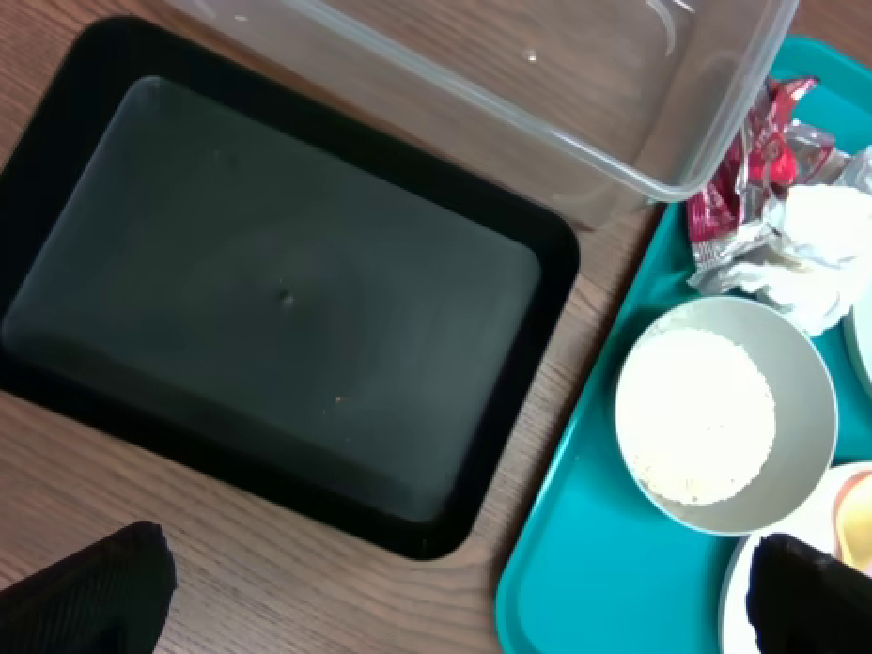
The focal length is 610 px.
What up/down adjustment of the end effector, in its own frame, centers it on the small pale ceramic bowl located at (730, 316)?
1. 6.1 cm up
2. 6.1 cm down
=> 2. 6.1 cm down
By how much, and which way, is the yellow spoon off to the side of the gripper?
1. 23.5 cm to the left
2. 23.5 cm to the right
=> 2. 23.5 cm to the right
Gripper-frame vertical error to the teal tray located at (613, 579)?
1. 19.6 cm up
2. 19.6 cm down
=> 2. 19.6 cm down
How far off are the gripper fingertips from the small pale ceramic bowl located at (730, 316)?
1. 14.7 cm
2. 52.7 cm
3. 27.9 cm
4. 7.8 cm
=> 3. 27.9 cm
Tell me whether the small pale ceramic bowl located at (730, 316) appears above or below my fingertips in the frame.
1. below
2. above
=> 2. above
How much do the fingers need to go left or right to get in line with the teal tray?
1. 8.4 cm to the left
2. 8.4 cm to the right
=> 2. 8.4 cm to the right
